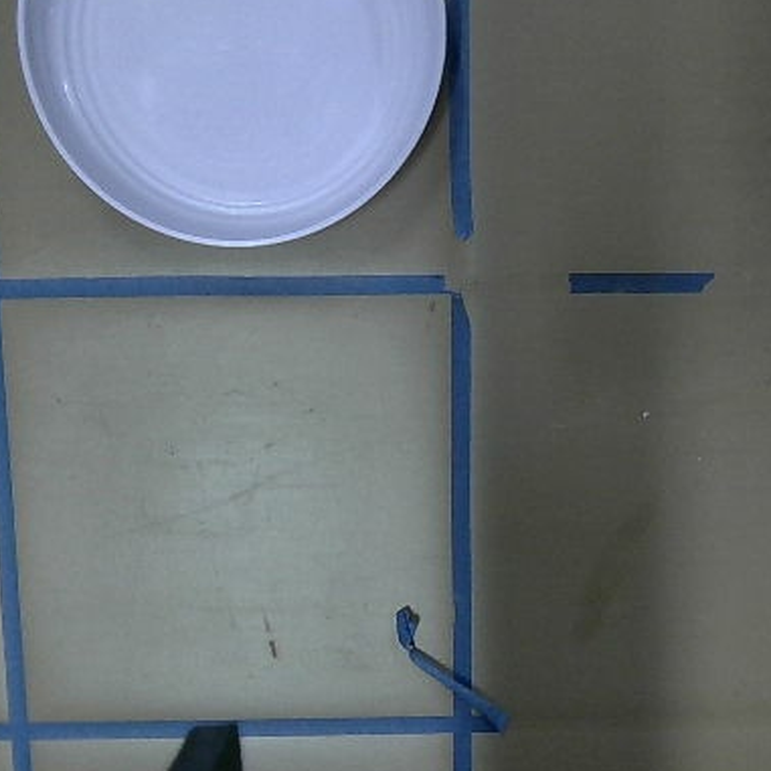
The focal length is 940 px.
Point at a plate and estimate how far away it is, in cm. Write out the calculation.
Pixel: (233, 63)
Edge pixels: (25, 76), (440, 76)
Span in the image = 440 - 25 = 415 px
Physical span: about 19.6 cm
Distance from the camera = focal length * physical span / span in the image = 940 * 19.6 / 415 = 44.4 cm
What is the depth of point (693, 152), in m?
0.474
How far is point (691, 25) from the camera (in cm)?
46.5
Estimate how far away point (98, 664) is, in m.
0.506
